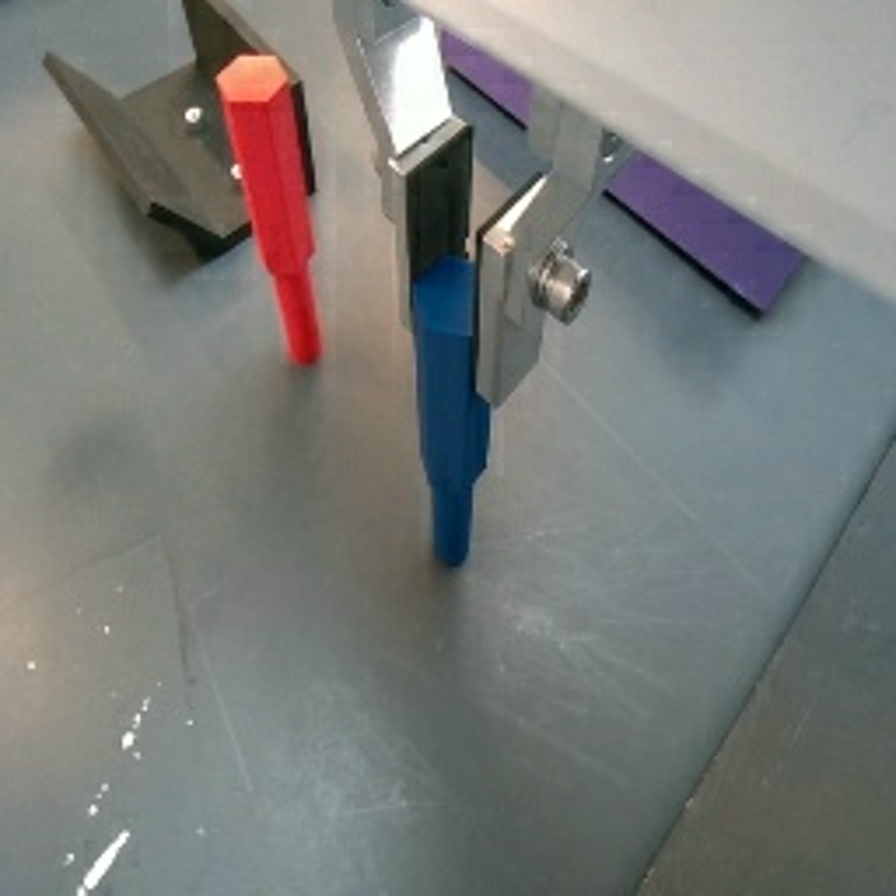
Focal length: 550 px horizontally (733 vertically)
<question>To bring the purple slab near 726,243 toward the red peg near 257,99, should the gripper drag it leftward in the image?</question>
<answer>yes</answer>
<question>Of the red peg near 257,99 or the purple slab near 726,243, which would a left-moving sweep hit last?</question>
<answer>the red peg</answer>
